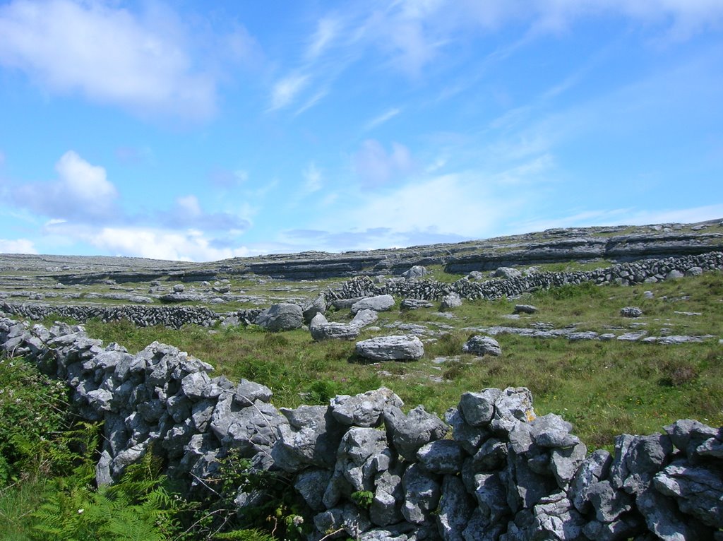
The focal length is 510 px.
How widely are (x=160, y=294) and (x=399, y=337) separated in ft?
119

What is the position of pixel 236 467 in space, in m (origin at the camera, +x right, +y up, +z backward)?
(-1.94, -3.07, -8.02)

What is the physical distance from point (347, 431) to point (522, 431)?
96.7 inches

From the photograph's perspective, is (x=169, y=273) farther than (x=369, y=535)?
Yes

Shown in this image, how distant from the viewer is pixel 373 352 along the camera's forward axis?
19344 mm

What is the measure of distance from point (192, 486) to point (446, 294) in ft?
92.3

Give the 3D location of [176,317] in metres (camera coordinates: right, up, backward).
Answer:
(-12.50, -3.17, -34.72)

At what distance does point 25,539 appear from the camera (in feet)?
26.5

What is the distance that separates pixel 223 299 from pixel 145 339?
20884mm

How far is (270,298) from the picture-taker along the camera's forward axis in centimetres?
4397

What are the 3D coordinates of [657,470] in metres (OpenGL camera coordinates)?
(2.77, -1.87, -4.82)

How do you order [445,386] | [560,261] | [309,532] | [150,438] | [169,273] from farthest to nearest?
[169,273] > [560,261] > [445,386] > [150,438] > [309,532]

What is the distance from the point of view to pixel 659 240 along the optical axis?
148 feet

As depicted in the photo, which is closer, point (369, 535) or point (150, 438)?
point (369, 535)

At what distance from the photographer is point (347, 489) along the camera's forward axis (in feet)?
22.4

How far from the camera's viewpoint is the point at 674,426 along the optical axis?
4.89 metres

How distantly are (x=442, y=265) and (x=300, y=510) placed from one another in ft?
168

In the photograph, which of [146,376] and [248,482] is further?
[146,376]

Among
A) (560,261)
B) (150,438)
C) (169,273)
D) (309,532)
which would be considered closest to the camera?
(309,532)

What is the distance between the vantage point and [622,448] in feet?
16.7

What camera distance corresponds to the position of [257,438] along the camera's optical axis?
843cm

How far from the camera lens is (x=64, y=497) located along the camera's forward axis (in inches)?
318

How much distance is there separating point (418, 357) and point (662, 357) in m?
8.10
